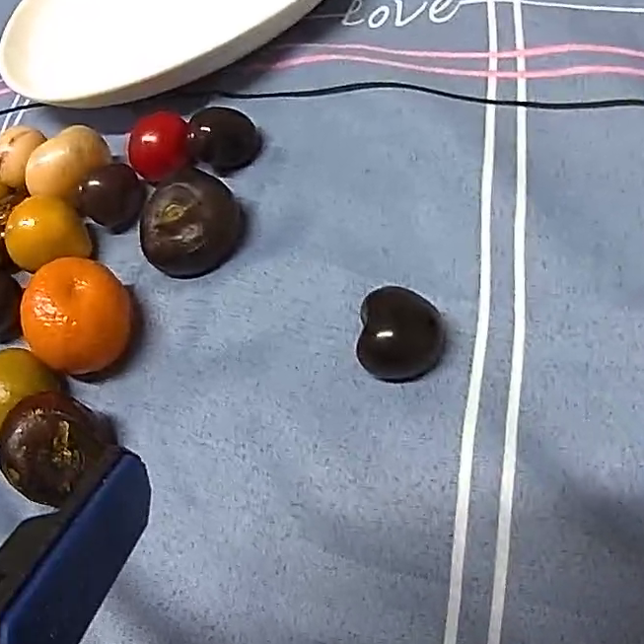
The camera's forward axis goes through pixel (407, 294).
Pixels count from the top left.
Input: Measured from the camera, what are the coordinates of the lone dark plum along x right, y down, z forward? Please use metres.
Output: (-0.001, 0.018, 0.196)
